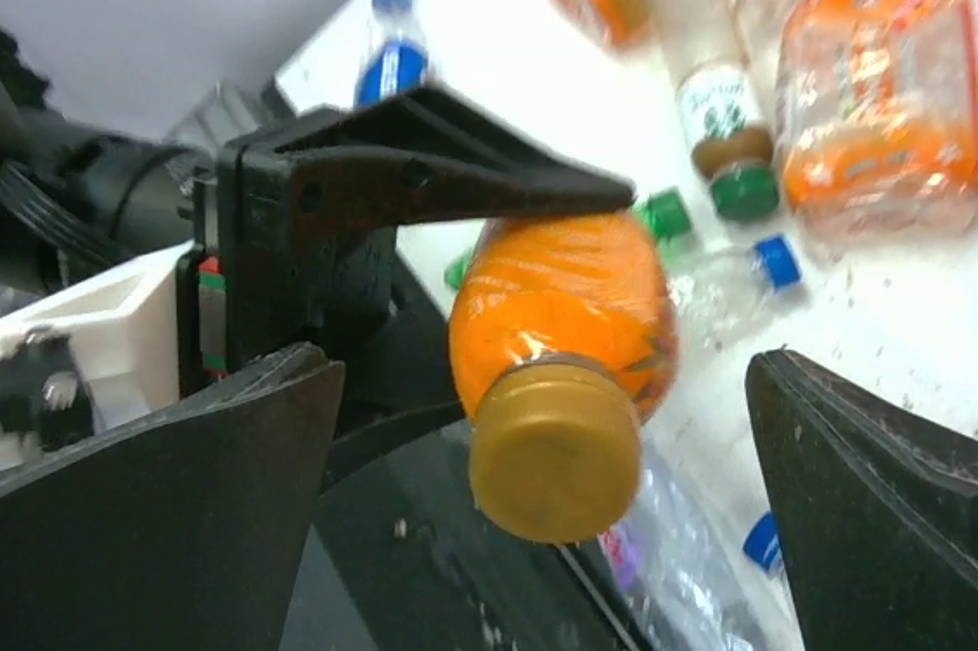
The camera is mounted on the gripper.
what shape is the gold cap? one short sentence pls It's a short, round cylinder.
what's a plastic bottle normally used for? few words holding drinks or other liquids
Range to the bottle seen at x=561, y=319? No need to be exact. Around 19 cm.
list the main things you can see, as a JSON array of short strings ["black robot gripper", "orange-wrapped bottle with gold cap", "clear bottle with blue cap", "bottle with green cap", "clear and orange plastic packaging", "white surface"]
